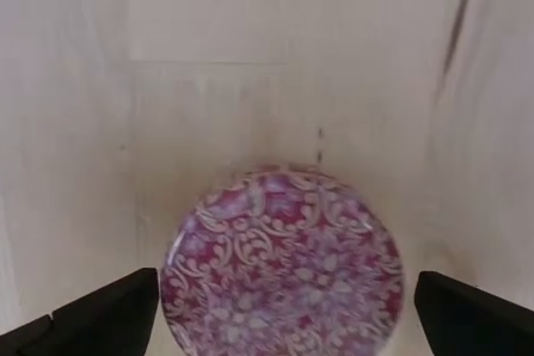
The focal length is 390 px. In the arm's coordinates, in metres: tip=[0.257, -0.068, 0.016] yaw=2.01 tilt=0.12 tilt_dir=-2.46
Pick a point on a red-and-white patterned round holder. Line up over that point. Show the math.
Red-and-white patterned round holder: pixel (281, 281)
Where the gripper would land: (285, 286)
Gap right in the picture ≈ -0.002 m
Gap up in the picture ≈ 0.007 m
Picture right, in the arm's axes = (cos(yaw), sin(yaw)) = (cos(2.01), sin(2.01)) = (-0.425, 0.905)
Picture up, in the arm's axes = (-sin(yaw), cos(yaw)) = (-0.905, -0.425)
Move = gap right · picture right + gap up · picture up = -0.002 · (-0.425, 0.905) + 0.007 · (-0.905, -0.425) = (-0.005, -0.005) m
Goal = tip + move = (0.257, -0.068) + (-0.005, -0.005) = (0.252, -0.073) m
Distance to move = √((-0.005)² + (-0.005)²) = 0.007 m
Lined up before the move (within 0.02 m)? 0.007 < 0.02, so yes
